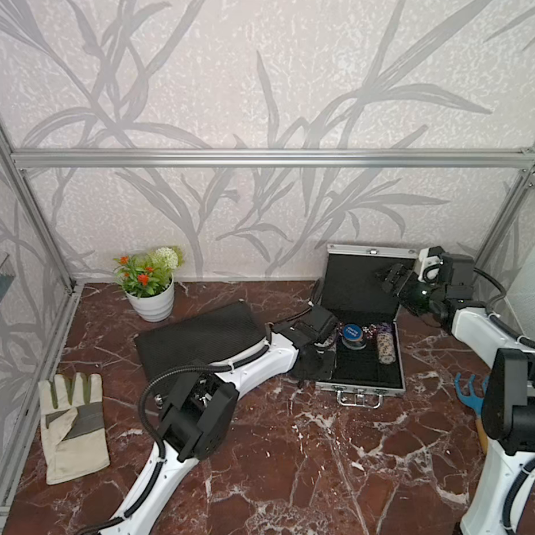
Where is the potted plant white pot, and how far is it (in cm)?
(147, 278), 102.3 cm
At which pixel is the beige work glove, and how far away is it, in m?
(72, 428), 0.928 m
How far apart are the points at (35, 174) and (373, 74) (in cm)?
78.9
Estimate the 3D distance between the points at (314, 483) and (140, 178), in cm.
79.7
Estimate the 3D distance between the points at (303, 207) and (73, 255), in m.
0.656
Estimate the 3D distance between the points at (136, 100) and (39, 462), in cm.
79.0
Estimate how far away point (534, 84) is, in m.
0.859
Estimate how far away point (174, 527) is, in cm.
81.6
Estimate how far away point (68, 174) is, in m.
1.008
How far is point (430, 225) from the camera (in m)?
1.139
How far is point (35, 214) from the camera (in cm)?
105.3
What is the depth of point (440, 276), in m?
0.834
